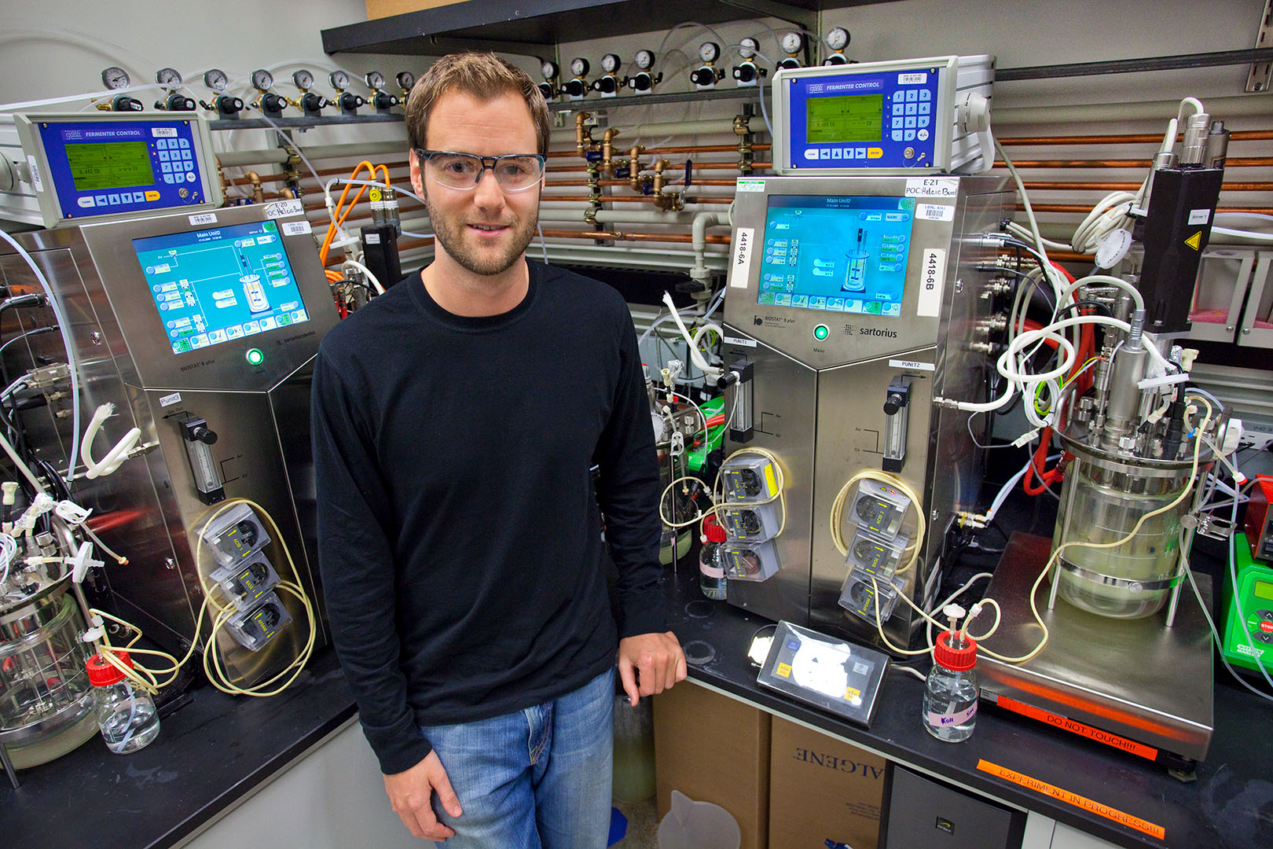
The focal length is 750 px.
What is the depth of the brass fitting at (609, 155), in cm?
229.1
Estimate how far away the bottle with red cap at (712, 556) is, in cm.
157.9
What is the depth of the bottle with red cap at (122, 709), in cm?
132.5
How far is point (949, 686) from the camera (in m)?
1.235
